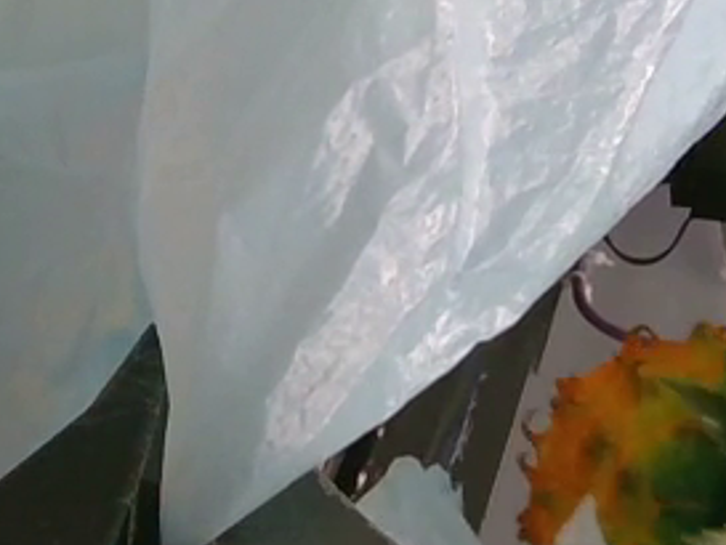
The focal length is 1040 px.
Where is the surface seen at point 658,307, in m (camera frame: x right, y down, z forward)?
(0.225, 0.025, 0.832)

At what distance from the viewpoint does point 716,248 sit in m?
1.024

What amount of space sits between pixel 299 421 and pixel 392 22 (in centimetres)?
3.7

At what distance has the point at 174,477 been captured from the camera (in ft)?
0.295

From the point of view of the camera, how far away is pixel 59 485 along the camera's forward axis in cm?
8.7

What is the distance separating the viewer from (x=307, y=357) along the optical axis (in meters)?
0.092

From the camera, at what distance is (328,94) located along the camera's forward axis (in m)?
0.094

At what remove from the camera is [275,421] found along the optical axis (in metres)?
0.091

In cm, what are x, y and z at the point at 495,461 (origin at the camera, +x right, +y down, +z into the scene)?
(6.5, 9.3, 54.1)

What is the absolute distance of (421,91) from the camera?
3.81 inches

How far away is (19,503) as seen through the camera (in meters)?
0.083

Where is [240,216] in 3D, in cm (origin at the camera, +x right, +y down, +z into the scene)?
(-1.1, -0.5, 9.3)

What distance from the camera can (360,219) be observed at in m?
0.094
